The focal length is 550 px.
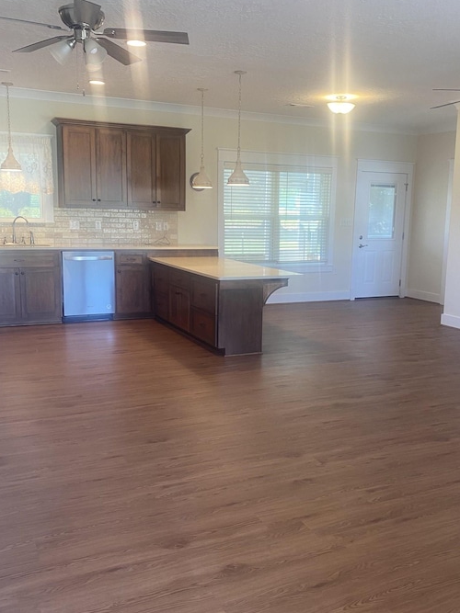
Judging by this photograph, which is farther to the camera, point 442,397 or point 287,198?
point 287,198

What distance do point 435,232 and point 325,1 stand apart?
19.0ft

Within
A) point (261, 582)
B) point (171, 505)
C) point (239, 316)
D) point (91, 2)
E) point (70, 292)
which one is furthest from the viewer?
point (70, 292)

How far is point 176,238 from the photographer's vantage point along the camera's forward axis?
7792 mm

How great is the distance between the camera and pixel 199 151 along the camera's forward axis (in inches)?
305

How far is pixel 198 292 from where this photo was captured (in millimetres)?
5581

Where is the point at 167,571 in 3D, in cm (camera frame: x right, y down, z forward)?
(-24, 103, 212)

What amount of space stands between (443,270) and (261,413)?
231 inches

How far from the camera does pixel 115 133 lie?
6.99 meters

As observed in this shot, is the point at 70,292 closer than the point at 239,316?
No

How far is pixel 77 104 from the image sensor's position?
23.1 ft

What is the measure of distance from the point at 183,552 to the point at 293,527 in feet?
1.67

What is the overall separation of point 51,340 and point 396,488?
13.7ft

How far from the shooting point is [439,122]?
26.8ft

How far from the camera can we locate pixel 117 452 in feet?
10.4

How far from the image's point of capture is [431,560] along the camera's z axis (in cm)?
219

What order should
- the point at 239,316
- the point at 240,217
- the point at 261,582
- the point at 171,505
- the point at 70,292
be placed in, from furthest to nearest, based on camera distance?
the point at 240,217, the point at 70,292, the point at 239,316, the point at 171,505, the point at 261,582

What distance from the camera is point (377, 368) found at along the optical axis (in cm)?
493

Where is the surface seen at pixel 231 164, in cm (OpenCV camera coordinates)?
(2, -205, 799)

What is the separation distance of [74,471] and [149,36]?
259 cm

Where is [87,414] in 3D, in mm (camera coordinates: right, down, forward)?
(-964, 738, 3749)

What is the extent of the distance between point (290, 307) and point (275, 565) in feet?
20.2

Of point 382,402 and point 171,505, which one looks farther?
point 382,402
